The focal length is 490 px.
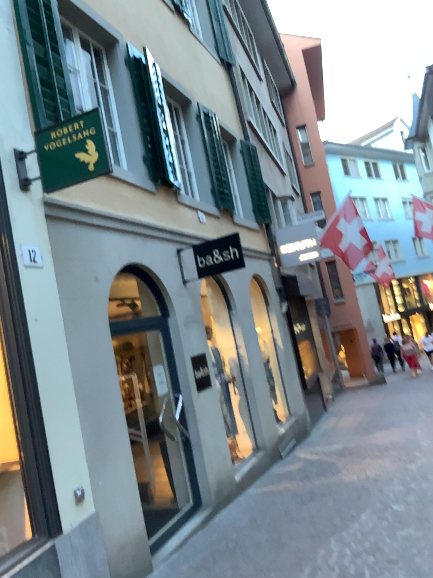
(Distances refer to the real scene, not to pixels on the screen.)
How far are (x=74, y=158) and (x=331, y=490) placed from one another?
3.99m

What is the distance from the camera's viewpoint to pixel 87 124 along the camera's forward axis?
3389 mm

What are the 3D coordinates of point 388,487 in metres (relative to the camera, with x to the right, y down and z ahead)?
(1.68, 1.99, 4.73)

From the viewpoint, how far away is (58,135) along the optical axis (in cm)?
342

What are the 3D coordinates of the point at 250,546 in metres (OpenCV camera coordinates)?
(0.29, 2.15, 3.98)

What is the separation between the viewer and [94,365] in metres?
3.84

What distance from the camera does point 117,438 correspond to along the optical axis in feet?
12.9

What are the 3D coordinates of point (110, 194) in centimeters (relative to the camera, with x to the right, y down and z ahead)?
(-102, -86, 475)

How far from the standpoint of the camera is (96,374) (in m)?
3.83

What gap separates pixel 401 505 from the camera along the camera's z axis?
426 cm

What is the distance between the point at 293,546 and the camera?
3828 mm

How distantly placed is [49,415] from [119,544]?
3.97ft

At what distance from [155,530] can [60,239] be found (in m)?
2.73

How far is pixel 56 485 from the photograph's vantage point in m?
3.14

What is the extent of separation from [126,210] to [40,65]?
142cm

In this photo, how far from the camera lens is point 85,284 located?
13.1ft

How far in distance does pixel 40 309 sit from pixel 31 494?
1.19m
